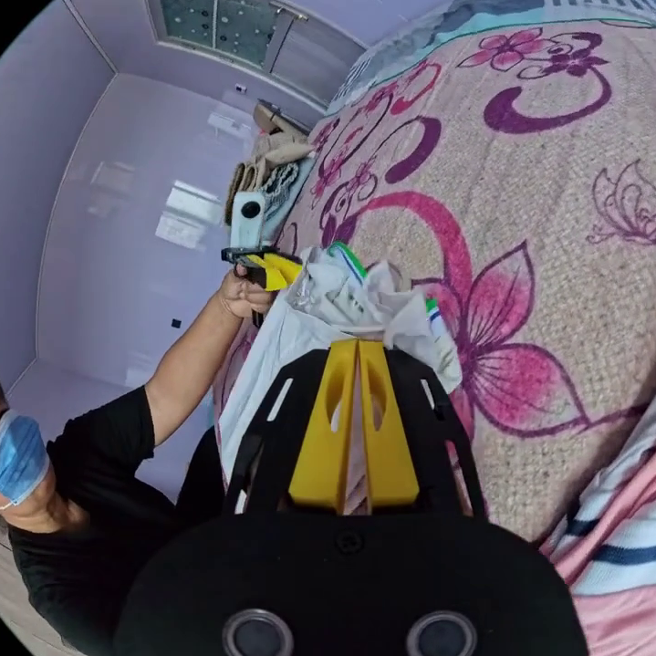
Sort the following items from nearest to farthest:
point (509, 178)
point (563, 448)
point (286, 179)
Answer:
point (563, 448) → point (509, 178) → point (286, 179)

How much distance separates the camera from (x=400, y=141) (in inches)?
12.05

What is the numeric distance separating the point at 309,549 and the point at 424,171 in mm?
321

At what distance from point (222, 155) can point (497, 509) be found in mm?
3273

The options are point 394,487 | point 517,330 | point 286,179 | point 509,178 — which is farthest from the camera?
point 286,179

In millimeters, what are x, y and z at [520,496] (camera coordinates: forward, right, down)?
(92, 100, 89)

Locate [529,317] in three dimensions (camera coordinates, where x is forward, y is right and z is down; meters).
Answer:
(0.124, 0.120, -0.008)

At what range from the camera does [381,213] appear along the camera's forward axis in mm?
295

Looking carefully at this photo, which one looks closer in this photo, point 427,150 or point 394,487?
point 394,487

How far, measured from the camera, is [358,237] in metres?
0.330

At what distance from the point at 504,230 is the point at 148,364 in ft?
12.247

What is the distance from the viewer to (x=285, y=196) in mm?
693

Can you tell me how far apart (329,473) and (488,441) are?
0.114 metres

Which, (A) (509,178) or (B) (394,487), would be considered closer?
(B) (394,487)

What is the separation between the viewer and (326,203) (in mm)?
481

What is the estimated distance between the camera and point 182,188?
236.8 centimetres

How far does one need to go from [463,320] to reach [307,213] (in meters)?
0.505

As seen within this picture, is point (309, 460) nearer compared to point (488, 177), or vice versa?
point (309, 460)

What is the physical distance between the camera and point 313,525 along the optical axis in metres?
0.045

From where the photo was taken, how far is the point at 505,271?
146 millimetres

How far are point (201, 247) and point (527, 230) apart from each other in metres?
3.136

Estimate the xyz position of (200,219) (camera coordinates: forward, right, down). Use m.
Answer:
(2.587, -1.443, -1.214)

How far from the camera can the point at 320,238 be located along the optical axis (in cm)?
44.9
